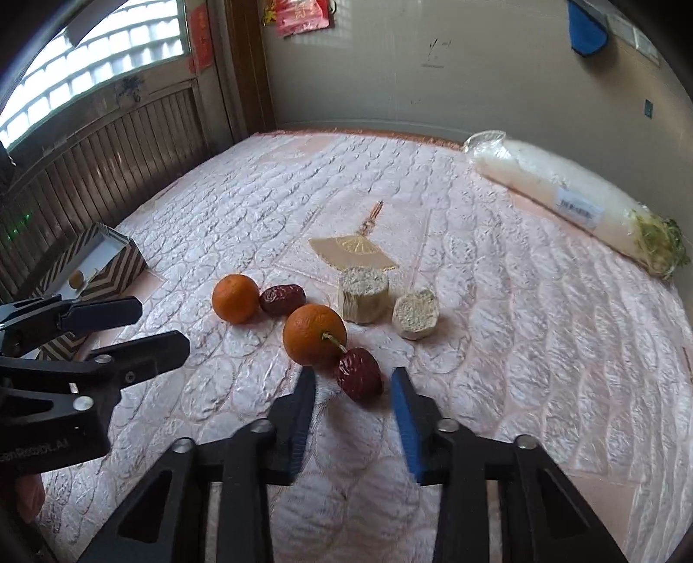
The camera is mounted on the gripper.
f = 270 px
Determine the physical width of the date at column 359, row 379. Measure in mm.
27 mm
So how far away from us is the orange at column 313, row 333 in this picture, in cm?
12.5 cm
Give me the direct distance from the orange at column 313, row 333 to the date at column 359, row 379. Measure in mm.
31 mm
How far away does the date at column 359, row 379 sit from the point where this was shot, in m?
0.121 m
